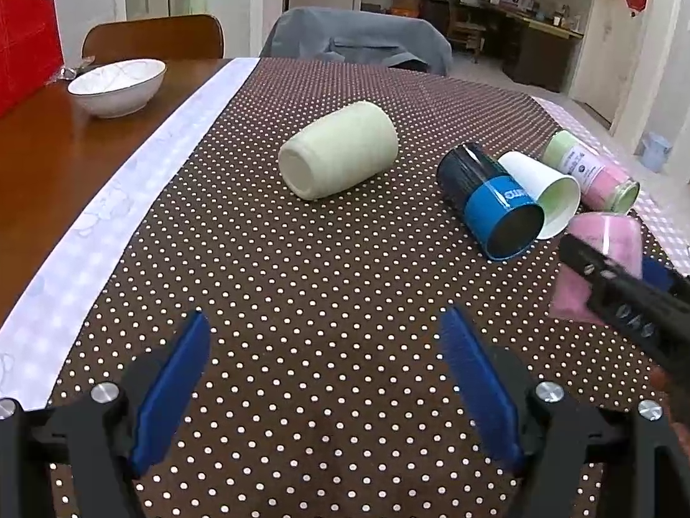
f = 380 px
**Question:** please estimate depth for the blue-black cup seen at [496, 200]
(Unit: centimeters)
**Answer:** About 30.5cm

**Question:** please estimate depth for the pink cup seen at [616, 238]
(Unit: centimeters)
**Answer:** About 18.3cm

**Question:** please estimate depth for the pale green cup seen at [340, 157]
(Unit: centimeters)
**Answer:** About 35.0cm

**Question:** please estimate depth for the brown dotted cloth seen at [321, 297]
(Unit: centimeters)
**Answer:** About 28.3cm

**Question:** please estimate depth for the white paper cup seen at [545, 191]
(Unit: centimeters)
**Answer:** About 34.7cm

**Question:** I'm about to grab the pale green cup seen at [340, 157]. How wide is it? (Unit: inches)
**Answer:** About 2.9in

